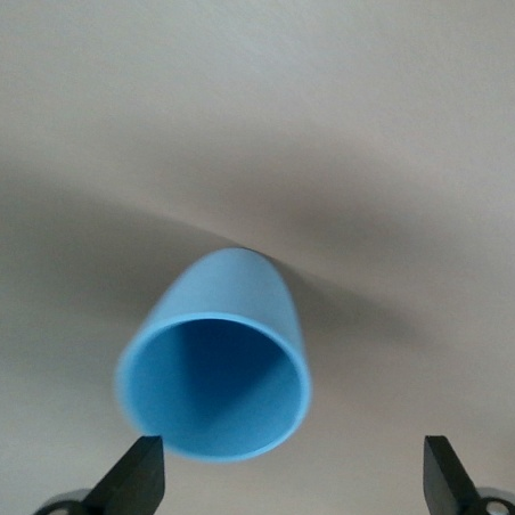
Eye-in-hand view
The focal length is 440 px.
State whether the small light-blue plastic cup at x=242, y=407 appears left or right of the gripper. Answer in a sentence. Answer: Relative to the end effector, the small light-blue plastic cup at x=242, y=407 falls on the left.
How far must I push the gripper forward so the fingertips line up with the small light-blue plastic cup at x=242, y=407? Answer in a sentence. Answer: Ignoring sideways offset, the small light-blue plastic cup at x=242, y=407 is ahead of the fingertips along the tool axis by 5.7 centimeters.
